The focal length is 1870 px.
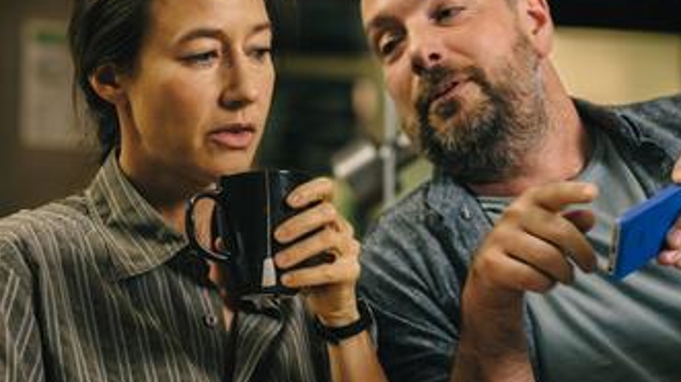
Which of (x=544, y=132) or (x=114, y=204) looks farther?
(x=544, y=132)

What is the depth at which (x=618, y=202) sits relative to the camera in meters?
2.12

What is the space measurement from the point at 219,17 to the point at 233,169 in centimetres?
14

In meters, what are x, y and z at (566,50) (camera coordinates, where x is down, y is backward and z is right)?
(-0.38, -5.02, 0.61)

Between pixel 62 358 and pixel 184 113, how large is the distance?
0.25m

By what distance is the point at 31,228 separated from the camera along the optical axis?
159 cm

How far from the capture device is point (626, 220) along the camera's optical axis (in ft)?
4.37

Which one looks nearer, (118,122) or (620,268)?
(620,268)

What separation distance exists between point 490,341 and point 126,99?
1.30 ft

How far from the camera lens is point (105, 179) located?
66.2 inches

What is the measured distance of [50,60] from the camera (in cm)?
417

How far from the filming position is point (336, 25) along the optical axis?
15.6ft

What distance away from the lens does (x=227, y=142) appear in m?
1.63

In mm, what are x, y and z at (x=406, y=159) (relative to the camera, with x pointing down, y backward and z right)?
(-40, -2335, 82)

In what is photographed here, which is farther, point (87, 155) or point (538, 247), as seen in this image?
point (87, 155)

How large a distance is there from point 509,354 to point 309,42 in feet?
10.2

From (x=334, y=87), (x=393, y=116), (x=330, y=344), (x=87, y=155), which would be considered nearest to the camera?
(x=330, y=344)

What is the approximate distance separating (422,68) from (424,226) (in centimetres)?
18

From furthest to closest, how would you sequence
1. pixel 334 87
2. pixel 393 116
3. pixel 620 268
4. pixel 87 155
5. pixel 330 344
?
pixel 334 87, pixel 393 116, pixel 87 155, pixel 330 344, pixel 620 268

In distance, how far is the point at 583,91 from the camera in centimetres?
496

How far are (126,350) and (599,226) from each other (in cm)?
71

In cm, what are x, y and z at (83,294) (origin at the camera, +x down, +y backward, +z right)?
(9, -157, -22)

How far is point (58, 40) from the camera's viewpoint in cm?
417
